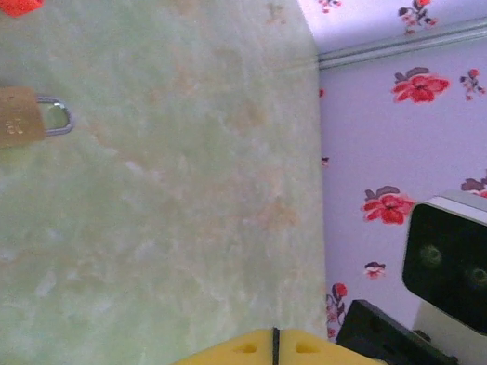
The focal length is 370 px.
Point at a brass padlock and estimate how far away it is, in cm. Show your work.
Position in the image: (8, 112)
Endpoints: (22, 87), (25, 143)
Size in the image = sqrt((25 - 22)^2 + (143 - 87)^2) = 56 px
Actual size: about 2.5 cm
Depth = focal length * actual size / size in the image = 370 * 2.5 / 56 = 16.5 cm
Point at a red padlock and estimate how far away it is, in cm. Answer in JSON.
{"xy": [17, 2], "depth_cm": 16.1}
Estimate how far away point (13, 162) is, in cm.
16.7
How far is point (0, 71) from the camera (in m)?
0.164
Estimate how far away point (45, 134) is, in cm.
17.2
